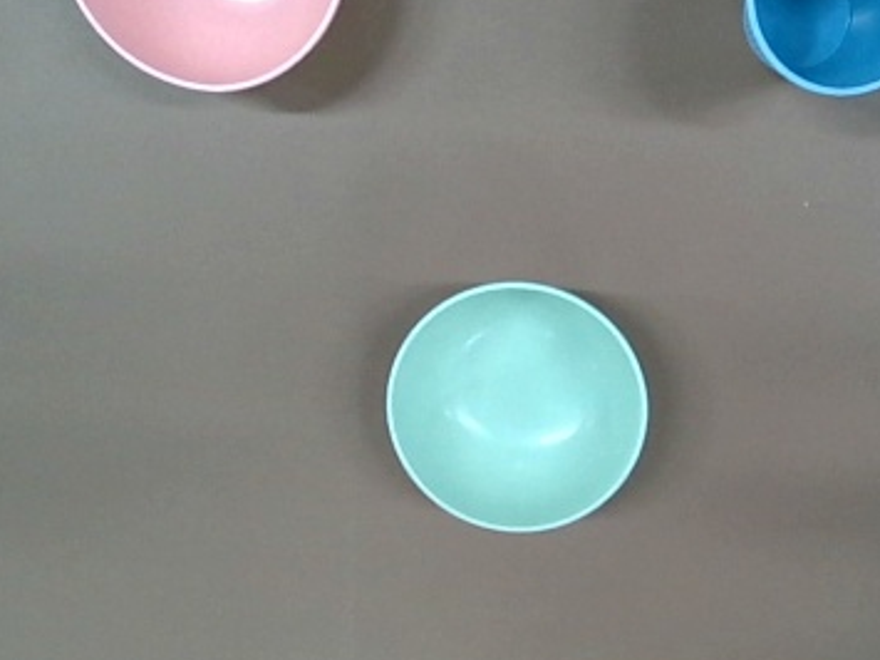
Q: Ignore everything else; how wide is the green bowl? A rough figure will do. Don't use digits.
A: fourteen centimetres
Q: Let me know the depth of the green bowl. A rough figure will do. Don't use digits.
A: fifty-four centimetres
